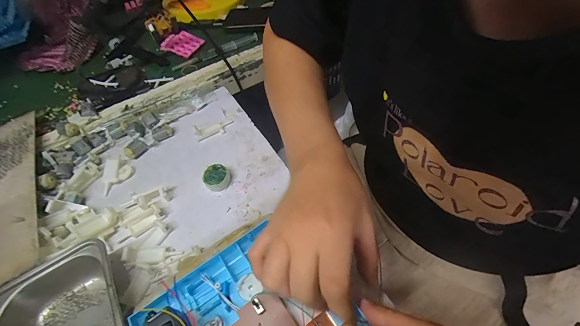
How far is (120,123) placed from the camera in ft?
1.49

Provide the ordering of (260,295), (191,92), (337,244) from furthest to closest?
1. (191,92)
2. (260,295)
3. (337,244)

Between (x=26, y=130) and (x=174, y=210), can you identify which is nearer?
(x=174, y=210)

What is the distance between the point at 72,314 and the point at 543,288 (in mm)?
481

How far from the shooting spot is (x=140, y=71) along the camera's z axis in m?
0.55

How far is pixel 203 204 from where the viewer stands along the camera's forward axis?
36.6cm

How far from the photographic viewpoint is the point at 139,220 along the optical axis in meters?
0.35

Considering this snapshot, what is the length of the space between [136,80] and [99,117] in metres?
0.10

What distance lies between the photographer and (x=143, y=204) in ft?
1.16

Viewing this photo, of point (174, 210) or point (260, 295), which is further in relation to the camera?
point (174, 210)

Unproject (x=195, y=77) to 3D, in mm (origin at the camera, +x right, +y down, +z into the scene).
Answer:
(-163, -147, 506)

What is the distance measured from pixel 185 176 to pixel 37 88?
1.431 feet

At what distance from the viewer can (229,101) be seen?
0.48m

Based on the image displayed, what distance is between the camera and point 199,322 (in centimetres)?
25.6

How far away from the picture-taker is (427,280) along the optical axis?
0.36 meters

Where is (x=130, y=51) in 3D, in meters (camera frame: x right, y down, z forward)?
(-0.327, -0.229, 0.600)

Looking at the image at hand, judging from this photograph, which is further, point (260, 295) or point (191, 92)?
point (191, 92)

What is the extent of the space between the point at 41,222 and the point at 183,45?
384 mm

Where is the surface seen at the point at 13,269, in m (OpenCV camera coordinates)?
(-0.283, 0.109, 0.300)

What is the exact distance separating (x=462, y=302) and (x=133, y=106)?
0.54m

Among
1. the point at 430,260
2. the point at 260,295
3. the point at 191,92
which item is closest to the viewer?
the point at 260,295

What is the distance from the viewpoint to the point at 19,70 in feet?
1.93

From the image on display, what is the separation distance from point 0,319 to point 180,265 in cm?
17.4
